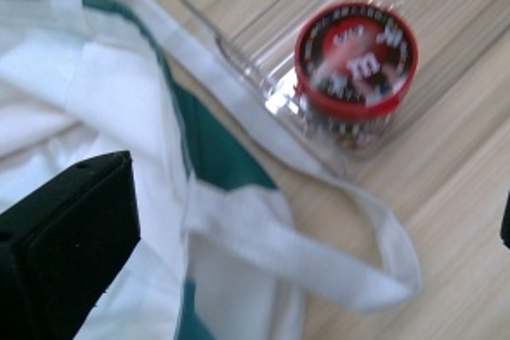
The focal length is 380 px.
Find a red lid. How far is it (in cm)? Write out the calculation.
Position in the image: (356, 47)
Edge pixels: (295, 61), (417, 61)
Apparent span = 417 - 295 = 122 px
True span ≈ 6.2 cm
Depth = focal length · true span / apparent span = 380 · 6.2 / 122 = 19.3 cm
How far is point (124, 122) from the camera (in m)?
0.242
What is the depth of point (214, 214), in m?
0.161
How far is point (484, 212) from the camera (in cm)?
24.8
